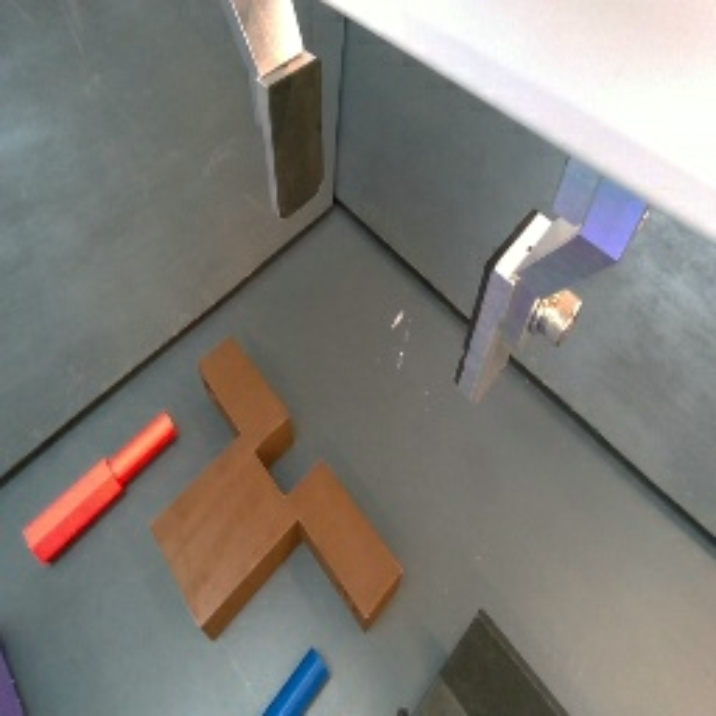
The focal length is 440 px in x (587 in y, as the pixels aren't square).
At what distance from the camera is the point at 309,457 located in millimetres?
320

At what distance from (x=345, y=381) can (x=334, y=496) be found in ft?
0.300

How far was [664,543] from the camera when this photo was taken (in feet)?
0.948

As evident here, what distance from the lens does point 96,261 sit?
1.078ft

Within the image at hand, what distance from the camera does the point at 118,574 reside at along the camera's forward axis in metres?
0.282

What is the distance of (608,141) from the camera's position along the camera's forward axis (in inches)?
2.46

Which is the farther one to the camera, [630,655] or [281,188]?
[630,655]

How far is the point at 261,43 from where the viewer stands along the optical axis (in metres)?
0.143

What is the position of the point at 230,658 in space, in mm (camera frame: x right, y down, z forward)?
(-71, 134, 260)

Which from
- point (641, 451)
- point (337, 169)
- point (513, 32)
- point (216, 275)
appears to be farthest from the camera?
point (337, 169)

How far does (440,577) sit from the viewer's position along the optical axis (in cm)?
28.1

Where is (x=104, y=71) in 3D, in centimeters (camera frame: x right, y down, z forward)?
(-18.3, -16.2, 32.3)

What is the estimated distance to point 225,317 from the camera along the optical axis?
1.242ft

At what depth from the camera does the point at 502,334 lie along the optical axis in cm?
12.4

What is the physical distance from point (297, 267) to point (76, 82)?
0.196 m

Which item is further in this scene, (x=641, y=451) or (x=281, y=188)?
(x=641, y=451)

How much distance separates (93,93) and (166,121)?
51mm

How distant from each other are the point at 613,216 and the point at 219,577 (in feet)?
0.781

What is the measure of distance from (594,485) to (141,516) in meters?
0.317

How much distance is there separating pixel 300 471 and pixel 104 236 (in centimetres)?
20.0

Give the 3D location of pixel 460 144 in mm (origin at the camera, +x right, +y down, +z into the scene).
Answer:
(95, -140, 374)

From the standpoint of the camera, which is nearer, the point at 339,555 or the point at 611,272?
the point at 339,555

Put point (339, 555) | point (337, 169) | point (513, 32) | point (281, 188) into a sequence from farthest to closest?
point (337, 169), point (339, 555), point (281, 188), point (513, 32)
